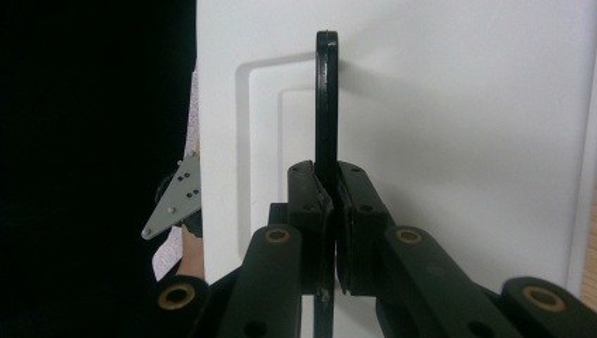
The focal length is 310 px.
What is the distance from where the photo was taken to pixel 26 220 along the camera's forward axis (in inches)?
36.11

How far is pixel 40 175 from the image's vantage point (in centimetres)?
90.4

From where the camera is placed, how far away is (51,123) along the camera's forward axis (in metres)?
0.89

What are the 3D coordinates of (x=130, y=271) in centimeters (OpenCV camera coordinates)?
(-67.6, 41.3, 122.5)

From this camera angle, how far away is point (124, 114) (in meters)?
1.01

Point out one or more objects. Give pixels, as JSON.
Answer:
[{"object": "thin handle bar", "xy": [324, 90]}, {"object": "white lid", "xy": [458, 106]}]

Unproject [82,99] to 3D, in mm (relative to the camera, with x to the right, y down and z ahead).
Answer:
(-654, -210, 921)

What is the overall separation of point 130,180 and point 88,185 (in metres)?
0.13

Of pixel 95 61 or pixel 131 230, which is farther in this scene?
pixel 131 230

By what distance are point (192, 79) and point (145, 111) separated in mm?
210

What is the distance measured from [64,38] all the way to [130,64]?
0.570 feet

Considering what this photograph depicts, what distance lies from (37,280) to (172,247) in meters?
0.47

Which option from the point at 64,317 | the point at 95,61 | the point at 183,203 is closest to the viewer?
the point at 183,203

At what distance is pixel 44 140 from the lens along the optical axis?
88.7 centimetres

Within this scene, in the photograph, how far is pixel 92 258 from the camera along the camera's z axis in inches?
43.12

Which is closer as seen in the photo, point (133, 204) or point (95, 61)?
point (95, 61)

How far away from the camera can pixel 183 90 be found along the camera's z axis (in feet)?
3.73

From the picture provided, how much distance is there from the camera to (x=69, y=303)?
1.10 metres
